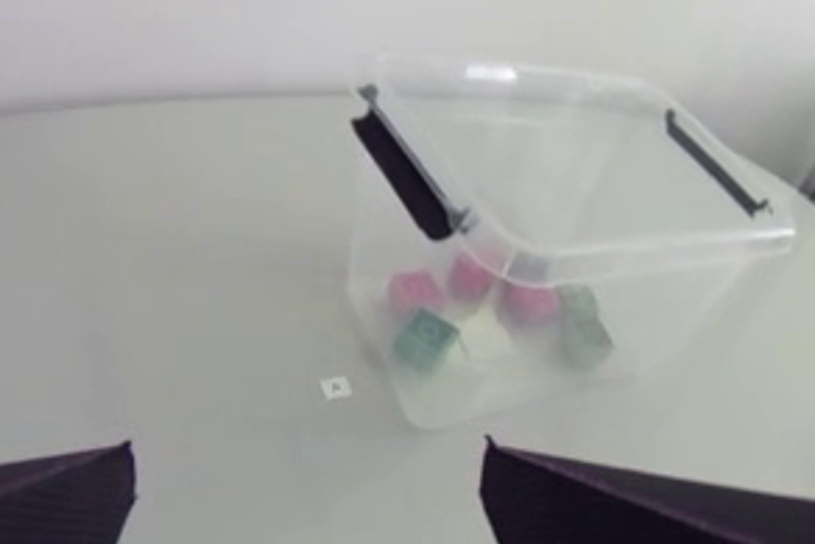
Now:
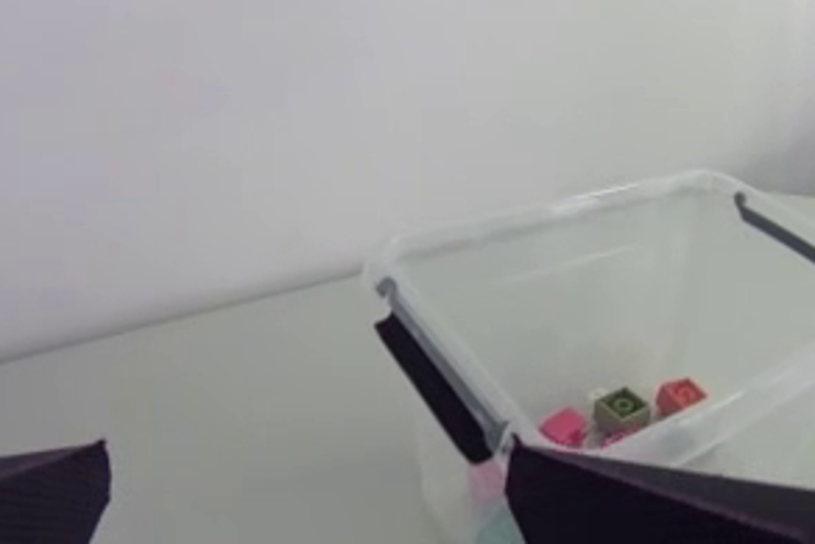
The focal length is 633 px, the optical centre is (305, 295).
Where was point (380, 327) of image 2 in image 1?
[357, 124]
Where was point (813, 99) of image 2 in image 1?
[755, 66]
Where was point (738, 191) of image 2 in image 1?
[670, 108]
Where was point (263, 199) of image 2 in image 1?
[234, 9]
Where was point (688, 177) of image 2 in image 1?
[630, 83]
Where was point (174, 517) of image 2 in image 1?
[116, 279]
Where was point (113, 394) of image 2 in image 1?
[61, 164]
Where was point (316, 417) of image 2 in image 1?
[254, 211]
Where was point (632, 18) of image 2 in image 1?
out of view
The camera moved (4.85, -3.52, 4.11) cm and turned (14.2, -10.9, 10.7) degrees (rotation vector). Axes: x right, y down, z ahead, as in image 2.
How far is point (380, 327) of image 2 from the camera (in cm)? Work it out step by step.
Same point in image 1: (357, 124)
Lens distortion: small
Without the rotation = (357, 124) rotated by (-14.2, 10.9, -10.7) degrees = (459, 264)
Parallax in x = 459 - 380 = 79 px
Pixels from centre = 459 - 305 = 154 px
Depth = (focal length × move right - pixels from centre × move ahead) / parallax = (633 × 4.85 - 154 × 4.11) / 79 = (3070.05 - 632.94) / 79 = 2437.11 / 79 = 30.8 cm
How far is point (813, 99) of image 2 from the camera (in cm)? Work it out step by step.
Same point in image 1: (755, 66)
Lens distortion: too large to triangulate
Estimated depth ≈ 77.9 cm
